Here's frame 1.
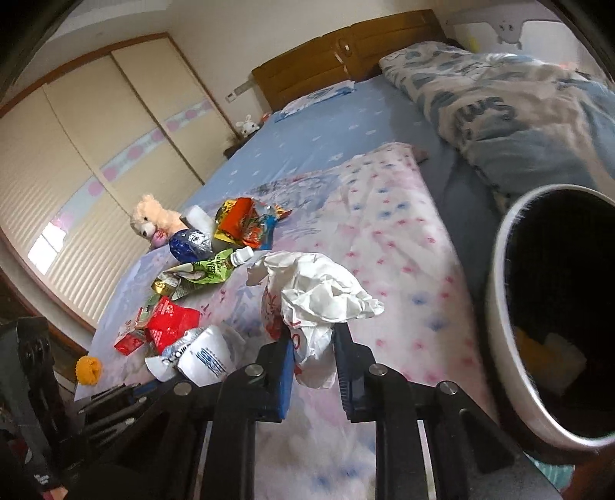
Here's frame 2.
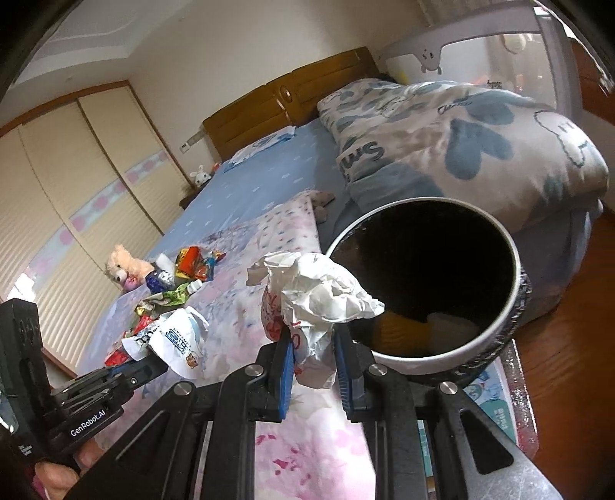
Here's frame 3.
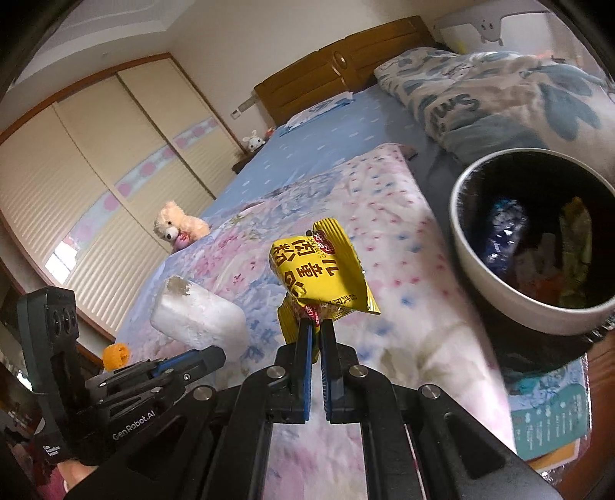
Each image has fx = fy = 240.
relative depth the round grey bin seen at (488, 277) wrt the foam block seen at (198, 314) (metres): -0.029
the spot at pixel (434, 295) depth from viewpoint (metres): 0.157
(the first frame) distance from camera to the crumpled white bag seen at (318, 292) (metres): 0.108
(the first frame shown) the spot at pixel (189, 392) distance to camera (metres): 0.061
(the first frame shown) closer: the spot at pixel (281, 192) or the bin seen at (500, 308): bin seen at (500, 308)
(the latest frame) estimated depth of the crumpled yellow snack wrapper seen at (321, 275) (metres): 0.111
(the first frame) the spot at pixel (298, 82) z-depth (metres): 1.687
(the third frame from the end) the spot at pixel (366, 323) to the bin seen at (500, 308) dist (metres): 0.090
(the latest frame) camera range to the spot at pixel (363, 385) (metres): 0.071
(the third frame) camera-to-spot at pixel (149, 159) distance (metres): 1.482
